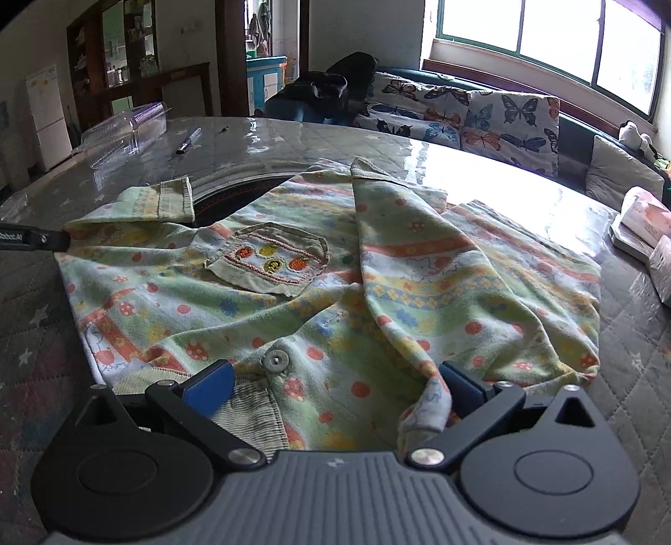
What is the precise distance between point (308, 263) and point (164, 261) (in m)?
0.120

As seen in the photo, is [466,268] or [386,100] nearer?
[466,268]

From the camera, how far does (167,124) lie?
589 mm

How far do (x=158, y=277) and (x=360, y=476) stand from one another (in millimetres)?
220

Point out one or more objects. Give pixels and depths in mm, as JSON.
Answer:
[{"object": "button", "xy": [276, 361], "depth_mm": 154}, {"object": "chest pocket", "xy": [269, 260], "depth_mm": 234}]

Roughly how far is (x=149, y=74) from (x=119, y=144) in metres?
2.680

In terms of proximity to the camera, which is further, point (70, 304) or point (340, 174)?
point (340, 174)

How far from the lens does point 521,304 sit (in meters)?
0.175

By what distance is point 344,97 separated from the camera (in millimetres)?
1385

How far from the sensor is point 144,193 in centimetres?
27.8

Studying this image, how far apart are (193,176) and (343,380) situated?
334 mm

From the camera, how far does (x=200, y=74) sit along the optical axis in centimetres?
205.1

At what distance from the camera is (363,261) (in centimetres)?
21.7

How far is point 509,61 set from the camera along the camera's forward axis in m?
1.664

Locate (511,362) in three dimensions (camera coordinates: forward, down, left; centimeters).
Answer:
(15.6, 4.1, -10.1)

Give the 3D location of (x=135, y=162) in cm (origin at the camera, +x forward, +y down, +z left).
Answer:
(41.4, -21.6, 33.8)

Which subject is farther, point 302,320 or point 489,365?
point 302,320

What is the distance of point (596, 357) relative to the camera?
153 mm
